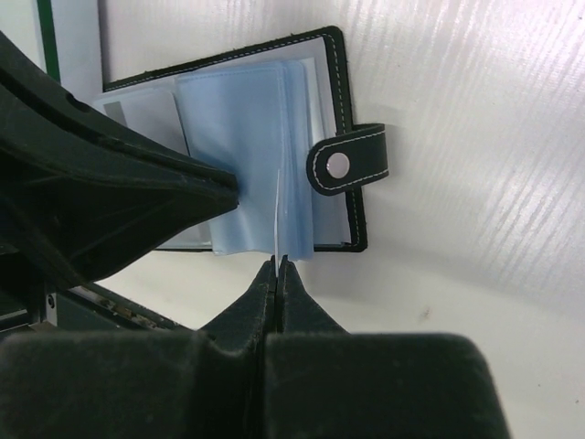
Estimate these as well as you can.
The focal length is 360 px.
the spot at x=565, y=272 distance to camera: 15.2 centimetres
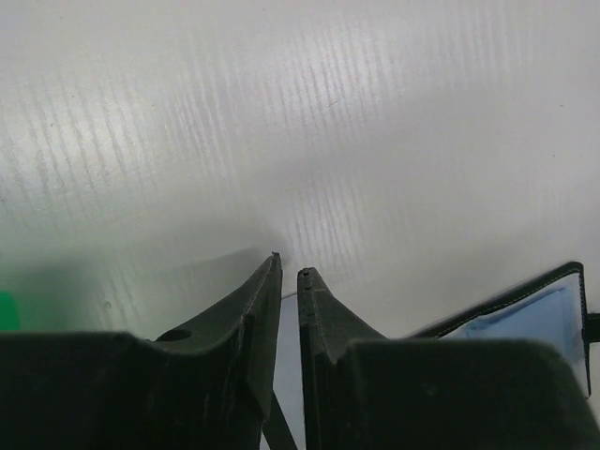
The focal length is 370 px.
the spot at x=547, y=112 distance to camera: 18.3 centimetres
